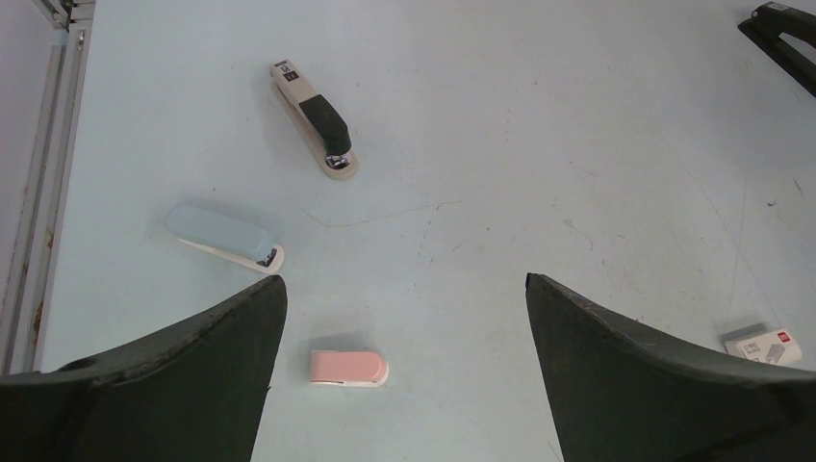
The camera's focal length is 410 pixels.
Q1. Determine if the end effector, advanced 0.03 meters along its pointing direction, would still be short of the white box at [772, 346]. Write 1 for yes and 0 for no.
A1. 1

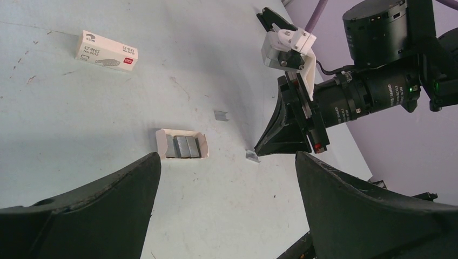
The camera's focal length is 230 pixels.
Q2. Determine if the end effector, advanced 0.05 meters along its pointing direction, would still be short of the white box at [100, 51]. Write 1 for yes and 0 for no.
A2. 1

